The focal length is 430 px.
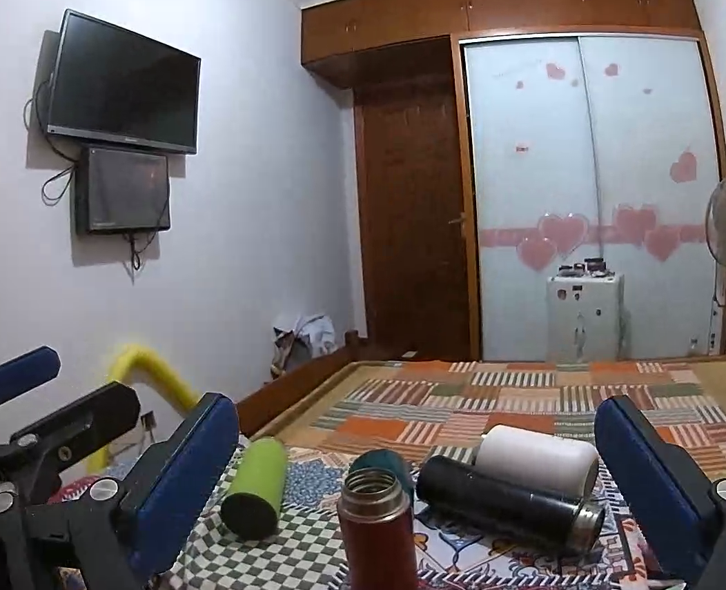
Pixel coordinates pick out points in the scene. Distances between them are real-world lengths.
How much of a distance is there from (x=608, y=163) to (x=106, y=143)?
7.767ft

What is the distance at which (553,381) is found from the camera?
1297mm

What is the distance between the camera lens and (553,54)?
78.23 inches

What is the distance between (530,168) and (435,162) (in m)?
0.910

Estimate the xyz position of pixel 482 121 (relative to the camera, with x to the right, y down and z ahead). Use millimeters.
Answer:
(664, -994, 2233)

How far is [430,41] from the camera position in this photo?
2250 millimetres

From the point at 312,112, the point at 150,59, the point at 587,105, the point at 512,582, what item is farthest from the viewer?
the point at 312,112

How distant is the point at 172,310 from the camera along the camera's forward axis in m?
1.641

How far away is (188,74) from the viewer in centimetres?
152.2

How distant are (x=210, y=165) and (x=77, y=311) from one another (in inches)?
37.20

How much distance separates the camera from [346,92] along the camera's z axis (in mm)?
3120

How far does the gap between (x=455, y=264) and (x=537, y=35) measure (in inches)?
65.59

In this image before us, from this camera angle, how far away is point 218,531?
42.7cm

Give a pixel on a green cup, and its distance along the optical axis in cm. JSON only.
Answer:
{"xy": [254, 490], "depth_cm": 42.7}

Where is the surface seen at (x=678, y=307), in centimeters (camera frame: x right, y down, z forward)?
(174.5, 8.5, 191.0)

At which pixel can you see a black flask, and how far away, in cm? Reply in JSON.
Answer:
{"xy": [506, 497], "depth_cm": 37.7}

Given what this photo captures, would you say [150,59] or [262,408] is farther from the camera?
[150,59]

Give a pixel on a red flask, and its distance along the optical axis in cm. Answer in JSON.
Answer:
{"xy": [379, 542], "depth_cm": 29.4}

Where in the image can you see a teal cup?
(389,461)

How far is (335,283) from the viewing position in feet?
10.116

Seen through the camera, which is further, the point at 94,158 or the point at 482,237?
the point at 482,237

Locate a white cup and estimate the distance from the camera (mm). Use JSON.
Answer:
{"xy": [537, 456], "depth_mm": 418}
